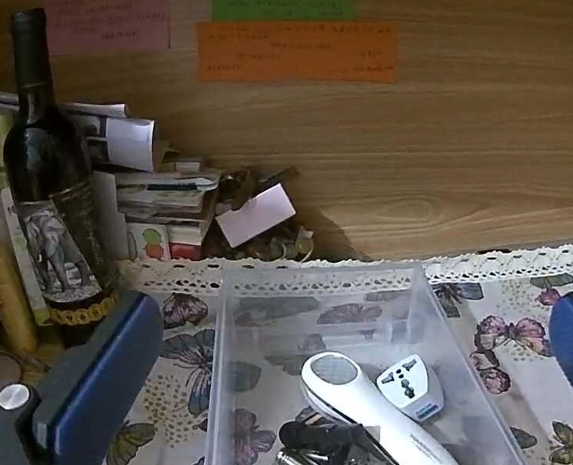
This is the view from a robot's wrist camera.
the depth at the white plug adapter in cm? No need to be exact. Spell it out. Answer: thirty centimetres
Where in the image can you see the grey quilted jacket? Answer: not in frame
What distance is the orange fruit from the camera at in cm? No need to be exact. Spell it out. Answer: not in frame
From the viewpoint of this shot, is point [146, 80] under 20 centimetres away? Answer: no
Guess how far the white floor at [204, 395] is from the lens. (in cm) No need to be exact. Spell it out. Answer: not in this picture
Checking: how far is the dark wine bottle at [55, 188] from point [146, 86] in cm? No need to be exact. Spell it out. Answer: twenty centimetres
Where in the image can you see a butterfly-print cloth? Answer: [512, 343]
